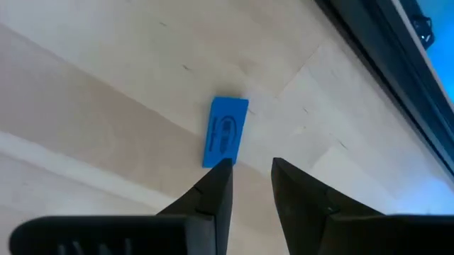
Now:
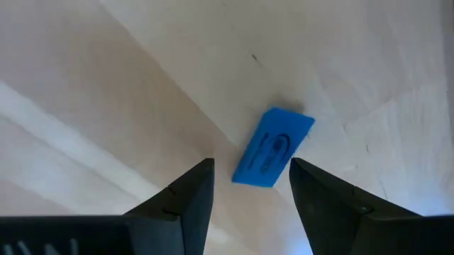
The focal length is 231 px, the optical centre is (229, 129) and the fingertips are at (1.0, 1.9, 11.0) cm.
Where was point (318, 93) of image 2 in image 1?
[243, 77]
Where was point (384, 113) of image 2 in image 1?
[302, 79]
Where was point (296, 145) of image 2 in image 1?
[242, 123]
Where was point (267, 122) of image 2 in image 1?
[213, 110]
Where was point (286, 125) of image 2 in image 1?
[228, 108]
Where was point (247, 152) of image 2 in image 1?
[207, 139]
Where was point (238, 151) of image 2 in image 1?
[201, 140]
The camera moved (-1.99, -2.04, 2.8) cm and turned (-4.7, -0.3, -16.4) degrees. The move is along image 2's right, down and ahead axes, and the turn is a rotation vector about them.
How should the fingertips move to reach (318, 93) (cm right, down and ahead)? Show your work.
Match in image 1: (243, 77)
Lens distortion: small
With the camera's turn undone = (243, 77) rotated by (4.7, 0.3, 16.4) degrees = (262, 63)
Disparity in x = 262 - 318 = -56 px
Pixels from centre = 262 - 229 = 33 px
Depth = (focal length * move right - pixels from centre * move ahead) / disparity = (231 * (-1.99) - 33 * 2.8) / (-56) = (-459.69 - 92.4) / (-56) = -552.09 / (-56) = 9.9 cm
Right of the camera = (x - centre x) * depth / focal length = (318 - 229) * 9.9 / 231 = 3.8 cm
Down from the camera = (y - centre y) * depth / focal length = (93 - 129) * 9.9 / 231 = -1.5 cm
Offset = (right, down, depth) - fingertips = (3.8, -1.5, 9.9) - (1.0, 1.9, 11.0) = (2.8, -3.4, -1.1) cm
Would closing now pinch that exact spot? no
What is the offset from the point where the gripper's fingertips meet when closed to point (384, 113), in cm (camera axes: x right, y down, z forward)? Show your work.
Match in image 1: (302, 79)
Lens distortion: small
With the camera's turn undone = (302, 79) rotated by (4.7, 0.3, 16.4) degrees = (319, 82)
Disparity in x = 319 - 384 = -65 px
Pixels from centre = 319 - 229 = 90 px
Depth = (focal length * move right - pixels from centre * move ahead) / disparity = (231 * (-1.99) - 90 * 2.8) / (-65) = (-459.69 - 252) / (-65) = -711.69 / (-65) = 10.9 cm
Right of the camera = (x - centre x) * depth / focal length = (384 - 229) * 10.9 / 231 = 7.3 cm
Down from the camera = (y - centre y) * depth / focal length = (113 - 129) * 10.9 / 231 = -0.8 cm
Offset = (right, down, depth) - fingertips = (7.3, -0.8, 10.9) - (1.0, 1.9, 11.0) = (6.3, -2.7, -0.1) cm
Would closing now pinch that exact spot? no
